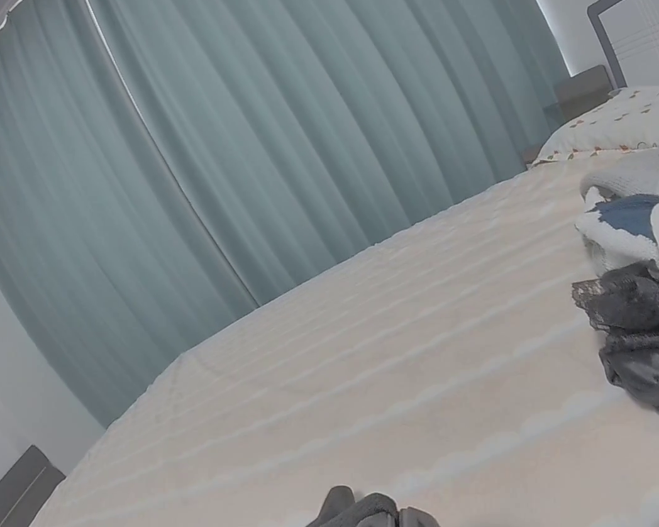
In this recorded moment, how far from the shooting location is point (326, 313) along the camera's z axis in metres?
0.644

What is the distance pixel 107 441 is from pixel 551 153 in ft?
5.272

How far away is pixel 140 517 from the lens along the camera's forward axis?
301mm

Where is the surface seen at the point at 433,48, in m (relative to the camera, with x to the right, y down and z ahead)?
(0.385, -0.915, 1.241)

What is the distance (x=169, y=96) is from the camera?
4.708 ft

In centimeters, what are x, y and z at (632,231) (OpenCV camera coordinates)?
(19.8, -3.4, 16.5)

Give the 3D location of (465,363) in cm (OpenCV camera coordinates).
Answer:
(11.1, 7.9, 24.3)

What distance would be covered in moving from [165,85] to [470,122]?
1.351m

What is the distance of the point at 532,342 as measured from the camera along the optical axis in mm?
216

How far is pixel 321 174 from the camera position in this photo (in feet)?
4.638

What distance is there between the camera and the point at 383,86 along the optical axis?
1.303 metres

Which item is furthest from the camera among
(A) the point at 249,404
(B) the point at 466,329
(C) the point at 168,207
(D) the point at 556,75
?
(C) the point at 168,207

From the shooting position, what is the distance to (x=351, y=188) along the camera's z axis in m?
1.405

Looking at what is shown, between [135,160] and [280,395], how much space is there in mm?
1608

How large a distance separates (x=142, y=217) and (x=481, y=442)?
71.19 inches

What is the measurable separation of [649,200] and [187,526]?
0.478 meters

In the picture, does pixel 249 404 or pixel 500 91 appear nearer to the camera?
pixel 249 404

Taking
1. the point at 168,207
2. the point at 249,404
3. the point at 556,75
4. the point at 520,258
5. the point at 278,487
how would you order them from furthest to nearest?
1. the point at 168,207
2. the point at 556,75
3. the point at 249,404
4. the point at 520,258
5. the point at 278,487

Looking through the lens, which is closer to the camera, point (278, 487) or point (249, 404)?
point (278, 487)

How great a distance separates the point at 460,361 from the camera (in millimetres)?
248

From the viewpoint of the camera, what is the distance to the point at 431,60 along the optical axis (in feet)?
4.102

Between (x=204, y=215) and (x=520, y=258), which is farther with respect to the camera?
(x=204, y=215)

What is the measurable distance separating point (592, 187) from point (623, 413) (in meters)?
0.276
